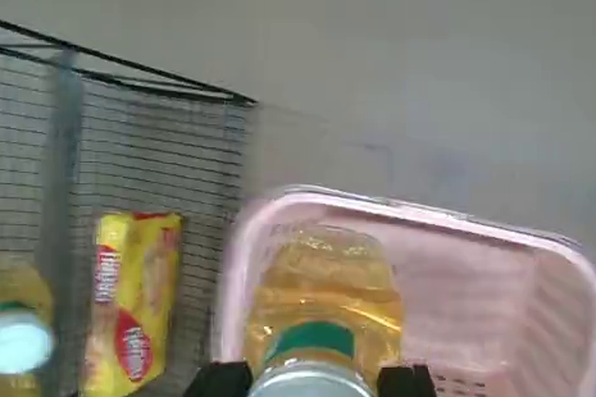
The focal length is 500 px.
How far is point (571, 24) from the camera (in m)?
0.492
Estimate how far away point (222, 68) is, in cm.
56.1
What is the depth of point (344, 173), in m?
0.547
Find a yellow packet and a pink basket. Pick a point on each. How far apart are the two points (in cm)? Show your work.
Yellow packet: at (136, 243), depth ≈ 51.3 cm
Pink basket: at (509, 325), depth ≈ 52.5 cm
Gap across the image ≈ 40.0 cm
Depth gap = 52.5 - 51.3 = 1.2 cm
Total distance = √(gap across the image² + depth gap²) = √(40.0² + 1.2²) = 40.0 cm
